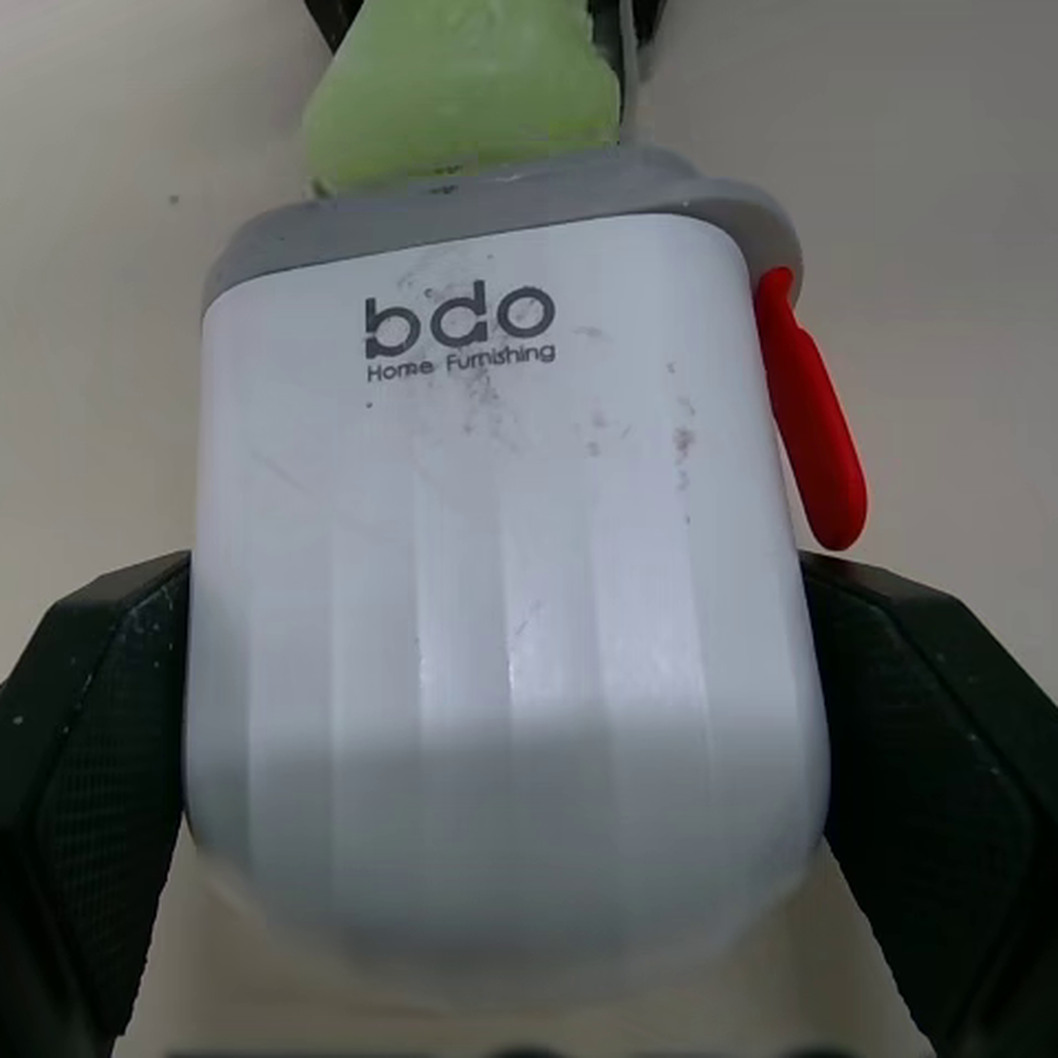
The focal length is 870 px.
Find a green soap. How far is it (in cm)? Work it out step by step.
Pixel: (439, 87)
Opposite edges: (312, 103), (599, 56)
Apparent size = √((599 − 312)² + (103 − 56)²) = 291 px
Real size ≈ 3.9 cm
Depth = focal length × real size / apparent size = 870 × 3.9 / 291 = 11.7 cm
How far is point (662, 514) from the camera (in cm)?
7.5
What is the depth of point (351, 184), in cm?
11.3
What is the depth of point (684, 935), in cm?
7.1
